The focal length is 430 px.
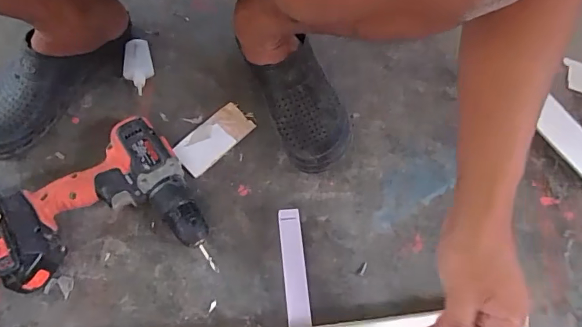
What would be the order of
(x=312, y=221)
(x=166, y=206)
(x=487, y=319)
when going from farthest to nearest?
(x=312, y=221)
(x=166, y=206)
(x=487, y=319)

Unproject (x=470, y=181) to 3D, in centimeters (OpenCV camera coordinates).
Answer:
(16.3, 1.6, 39.4)

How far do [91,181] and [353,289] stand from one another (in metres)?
0.349

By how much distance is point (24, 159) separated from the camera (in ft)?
1.829

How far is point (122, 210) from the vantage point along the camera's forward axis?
0.548 m

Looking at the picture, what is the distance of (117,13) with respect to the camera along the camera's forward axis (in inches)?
23.47

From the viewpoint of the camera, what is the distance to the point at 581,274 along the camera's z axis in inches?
22.07

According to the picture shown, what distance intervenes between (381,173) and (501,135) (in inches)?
8.98

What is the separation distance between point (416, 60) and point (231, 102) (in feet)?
1.000

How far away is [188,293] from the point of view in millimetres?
516

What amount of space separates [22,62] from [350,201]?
1.550 feet

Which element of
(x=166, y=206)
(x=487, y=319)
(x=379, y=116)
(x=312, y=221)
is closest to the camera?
(x=487, y=319)

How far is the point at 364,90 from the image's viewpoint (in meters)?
0.654

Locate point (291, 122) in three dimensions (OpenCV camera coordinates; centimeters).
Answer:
(0.0, -5.5, 56.5)

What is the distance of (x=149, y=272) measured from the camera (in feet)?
1.720

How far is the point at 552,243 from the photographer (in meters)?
0.583

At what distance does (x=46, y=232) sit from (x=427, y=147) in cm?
50.2

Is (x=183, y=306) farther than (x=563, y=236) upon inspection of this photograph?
No

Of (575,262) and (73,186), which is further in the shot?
(575,262)

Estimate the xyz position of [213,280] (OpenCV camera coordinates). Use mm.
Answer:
(-96, 144, 524)

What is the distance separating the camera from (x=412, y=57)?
26.98 inches

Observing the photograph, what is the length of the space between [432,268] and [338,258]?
0.117 meters
